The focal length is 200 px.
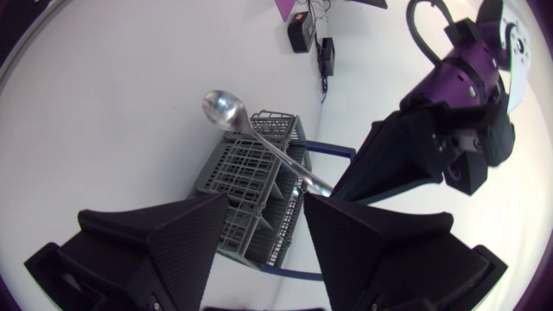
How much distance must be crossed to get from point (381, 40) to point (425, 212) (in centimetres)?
116.4

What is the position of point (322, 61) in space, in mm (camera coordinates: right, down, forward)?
(285, -442, 943)

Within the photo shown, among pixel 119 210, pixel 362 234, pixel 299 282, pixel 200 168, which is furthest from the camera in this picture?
pixel 299 282

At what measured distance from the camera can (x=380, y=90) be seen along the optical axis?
914 mm

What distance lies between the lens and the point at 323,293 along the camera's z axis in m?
0.583

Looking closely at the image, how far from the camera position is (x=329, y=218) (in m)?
0.081

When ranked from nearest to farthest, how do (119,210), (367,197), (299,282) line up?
1. (367,197)
2. (119,210)
3. (299,282)

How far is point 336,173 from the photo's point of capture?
810mm

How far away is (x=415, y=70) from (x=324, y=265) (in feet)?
4.208

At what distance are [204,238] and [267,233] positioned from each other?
0.652ft

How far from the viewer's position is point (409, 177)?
103 mm

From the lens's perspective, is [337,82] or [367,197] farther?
[337,82]

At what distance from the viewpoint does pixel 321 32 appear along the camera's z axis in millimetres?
1008

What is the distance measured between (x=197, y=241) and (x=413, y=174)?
130 millimetres

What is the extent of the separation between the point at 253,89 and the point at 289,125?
158mm

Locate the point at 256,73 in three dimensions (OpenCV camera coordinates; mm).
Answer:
(-27, -155, 405)

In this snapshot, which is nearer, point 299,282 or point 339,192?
point 339,192

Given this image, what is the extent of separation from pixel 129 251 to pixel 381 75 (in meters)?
1.230

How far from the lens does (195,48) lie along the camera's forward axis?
249 millimetres

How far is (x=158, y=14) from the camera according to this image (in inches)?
7.06

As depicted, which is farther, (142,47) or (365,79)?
(365,79)

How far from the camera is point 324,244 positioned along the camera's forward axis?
0.268 feet

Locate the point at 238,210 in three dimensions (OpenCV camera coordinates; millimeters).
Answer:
(-35, 74, 215)
